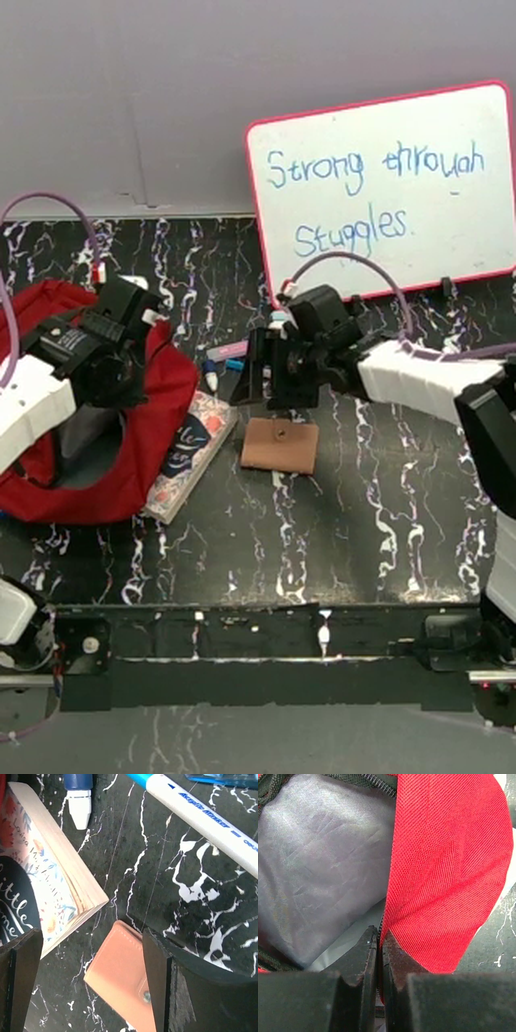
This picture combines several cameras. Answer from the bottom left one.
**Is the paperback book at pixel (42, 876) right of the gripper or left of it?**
left

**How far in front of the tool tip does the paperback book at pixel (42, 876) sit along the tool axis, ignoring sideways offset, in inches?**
2.3

